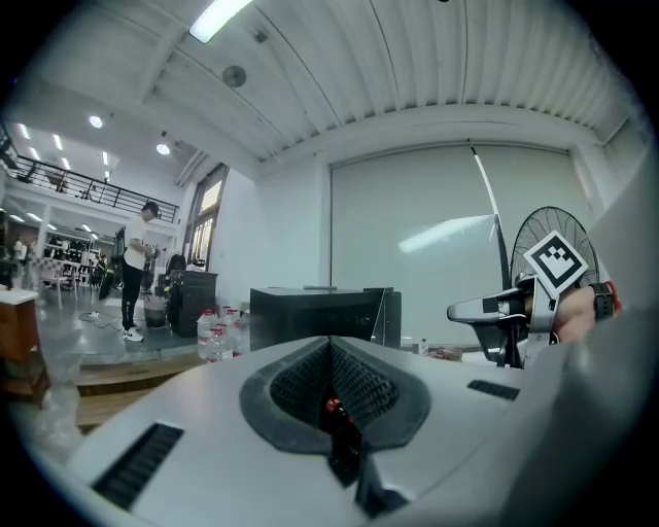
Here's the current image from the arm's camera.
Prompt: Estimate how far from the lens the fridge @ (310, 314) is.
Response: 0.4 meters

Prompt: Which one is farther, camera-wise: the spot at pixel (453, 295) or the spot at pixel (240, 277)?
Response: the spot at pixel (240, 277)

Prompt: Is it the case that the spot at pixel (281, 176) is closer to the camera than the spot at pixel (395, 306)? Return a boolean.
Response: false

Prompt: Along the camera's optical axis, how much farther is the spot at pixel (285, 276) than the spot at pixel (406, 336)?
Response: 0.5 meters

Prompt: Depth estimate for the spot at pixel (206, 323), please.
Response: 1.4 meters

Prompt: How much is the distance from the fridge @ (310, 314) to the spot at pixel (206, 323)?
Response: 1.7 meters

